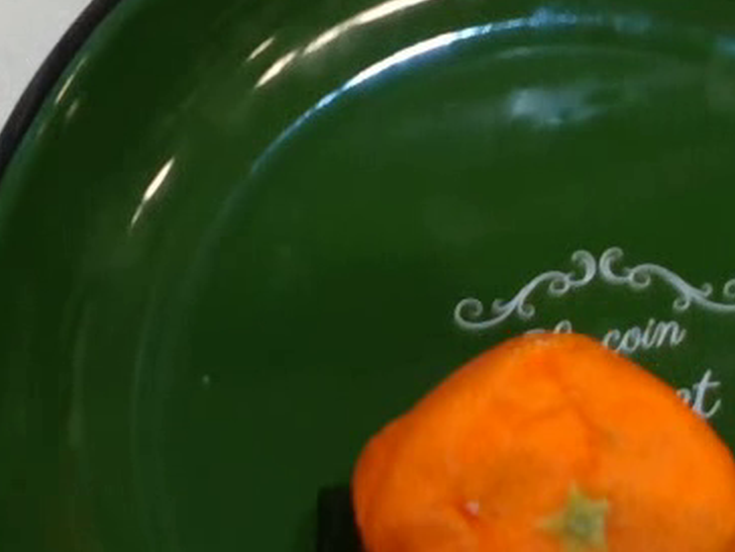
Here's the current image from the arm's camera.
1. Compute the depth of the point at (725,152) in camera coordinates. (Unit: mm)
approximately 239 mm
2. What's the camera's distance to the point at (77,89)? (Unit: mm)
approximately 224 mm
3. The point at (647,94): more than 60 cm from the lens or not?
no
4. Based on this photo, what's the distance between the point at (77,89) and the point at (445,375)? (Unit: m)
approximately 0.086 m
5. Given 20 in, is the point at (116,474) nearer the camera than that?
yes
